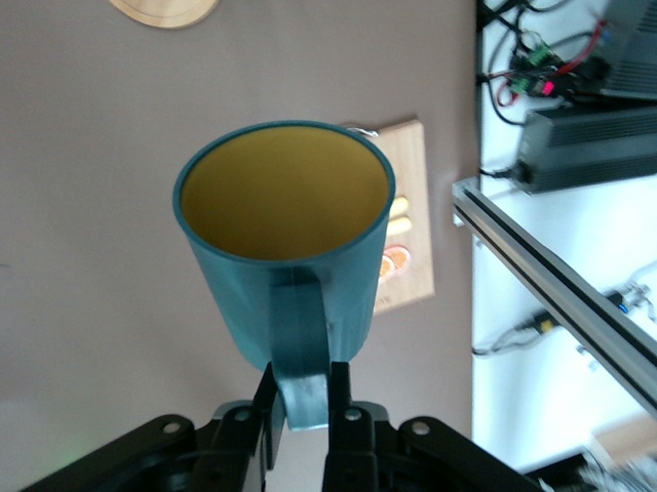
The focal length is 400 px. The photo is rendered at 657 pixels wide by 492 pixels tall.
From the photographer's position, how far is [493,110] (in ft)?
1.910

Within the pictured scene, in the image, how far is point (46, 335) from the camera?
0.608 m

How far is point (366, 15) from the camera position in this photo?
464 millimetres

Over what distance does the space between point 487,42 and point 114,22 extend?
0.447 meters

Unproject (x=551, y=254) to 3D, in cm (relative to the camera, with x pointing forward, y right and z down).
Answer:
(48.6, 27.1, 0.5)

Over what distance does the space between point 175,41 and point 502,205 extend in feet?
1.820

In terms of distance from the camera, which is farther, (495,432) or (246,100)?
(495,432)

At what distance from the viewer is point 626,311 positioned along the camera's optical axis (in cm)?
95.8

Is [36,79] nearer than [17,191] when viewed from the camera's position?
Yes

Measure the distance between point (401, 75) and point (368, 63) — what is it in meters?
0.050

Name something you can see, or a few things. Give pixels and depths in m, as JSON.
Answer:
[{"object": "cup", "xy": [283, 246], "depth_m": 0.218}]

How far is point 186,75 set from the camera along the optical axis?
45.4 cm

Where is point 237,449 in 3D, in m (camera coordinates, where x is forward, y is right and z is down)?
(0.097, -0.023, 0.049)

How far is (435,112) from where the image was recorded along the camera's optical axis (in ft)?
1.817

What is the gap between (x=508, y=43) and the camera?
0.529 meters

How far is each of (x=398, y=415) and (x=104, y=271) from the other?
75.3 centimetres

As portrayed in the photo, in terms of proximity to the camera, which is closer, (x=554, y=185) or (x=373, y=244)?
(x=373, y=244)

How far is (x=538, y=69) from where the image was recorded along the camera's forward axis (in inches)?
21.16
